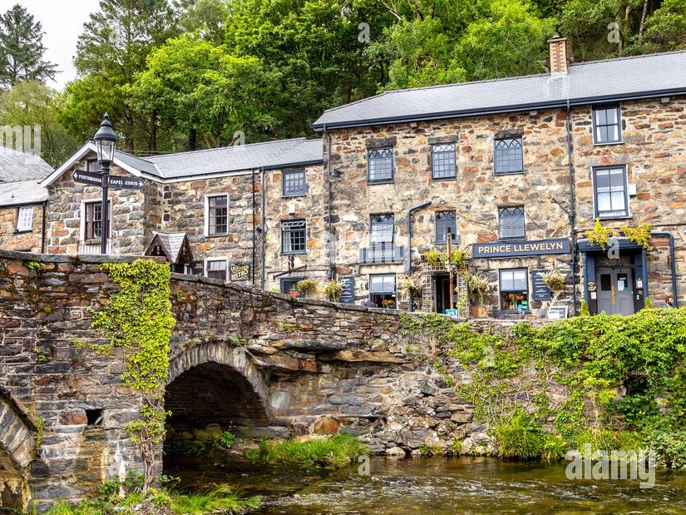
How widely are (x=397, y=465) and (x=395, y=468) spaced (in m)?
0.45

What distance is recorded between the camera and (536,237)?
2438cm

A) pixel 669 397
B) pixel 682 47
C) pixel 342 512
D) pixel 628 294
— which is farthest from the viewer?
pixel 682 47

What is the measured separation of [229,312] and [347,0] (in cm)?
3327

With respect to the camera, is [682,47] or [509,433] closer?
[509,433]

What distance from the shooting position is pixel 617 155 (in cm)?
2388

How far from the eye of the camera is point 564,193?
24.3 meters

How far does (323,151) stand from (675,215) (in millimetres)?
13594

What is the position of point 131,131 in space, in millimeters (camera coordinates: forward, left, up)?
(46801, 14612, 8658)

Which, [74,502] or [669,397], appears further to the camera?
[669,397]

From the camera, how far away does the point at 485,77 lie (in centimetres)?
3554

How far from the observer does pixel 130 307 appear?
10168mm

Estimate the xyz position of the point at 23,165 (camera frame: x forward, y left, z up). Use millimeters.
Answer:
(40252, 18957, 5443)

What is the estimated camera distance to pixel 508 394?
16516mm

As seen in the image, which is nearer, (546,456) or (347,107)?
(546,456)

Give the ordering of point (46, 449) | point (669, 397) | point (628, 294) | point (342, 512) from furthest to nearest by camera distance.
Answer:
1. point (628, 294)
2. point (669, 397)
3. point (342, 512)
4. point (46, 449)

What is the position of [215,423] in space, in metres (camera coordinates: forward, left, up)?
(16.87, 3.26, -4.27)

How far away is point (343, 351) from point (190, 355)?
5385 millimetres

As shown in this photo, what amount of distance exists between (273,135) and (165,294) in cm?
3240

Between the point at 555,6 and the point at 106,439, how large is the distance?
137 ft

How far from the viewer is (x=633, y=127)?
78.4 feet

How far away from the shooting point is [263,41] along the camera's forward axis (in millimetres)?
42612

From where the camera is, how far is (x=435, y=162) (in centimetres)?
2594
